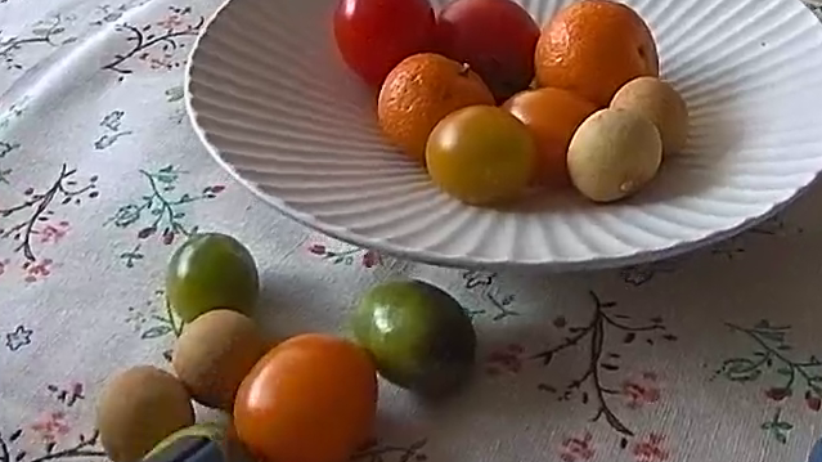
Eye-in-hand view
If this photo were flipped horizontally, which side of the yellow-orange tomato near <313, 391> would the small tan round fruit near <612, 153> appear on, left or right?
left

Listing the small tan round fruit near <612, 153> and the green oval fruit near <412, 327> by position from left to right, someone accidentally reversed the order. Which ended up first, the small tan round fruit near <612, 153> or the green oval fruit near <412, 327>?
the small tan round fruit

